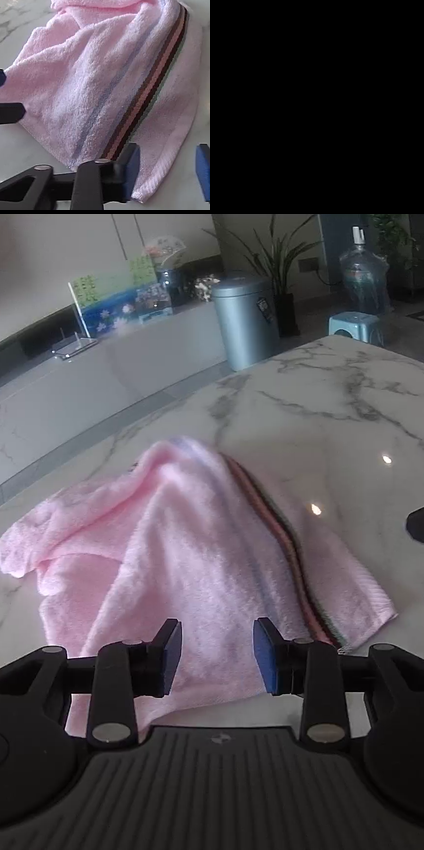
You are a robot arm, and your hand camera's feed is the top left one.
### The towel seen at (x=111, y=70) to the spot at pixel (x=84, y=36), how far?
approximately 5.6 cm

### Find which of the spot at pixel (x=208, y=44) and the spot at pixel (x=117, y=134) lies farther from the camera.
the spot at pixel (x=208, y=44)

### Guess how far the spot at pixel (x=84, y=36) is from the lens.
approximately 29.2 cm

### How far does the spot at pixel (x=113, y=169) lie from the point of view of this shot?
approximately 9.5 cm

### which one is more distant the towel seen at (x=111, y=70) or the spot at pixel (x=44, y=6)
the spot at pixel (x=44, y=6)

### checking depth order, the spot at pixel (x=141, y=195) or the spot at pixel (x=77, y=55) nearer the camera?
the spot at pixel (x=141, y=195)

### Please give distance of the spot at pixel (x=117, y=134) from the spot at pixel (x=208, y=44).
approximately 17.3 cm

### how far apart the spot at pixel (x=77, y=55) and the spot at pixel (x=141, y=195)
approximately 15.7 cm

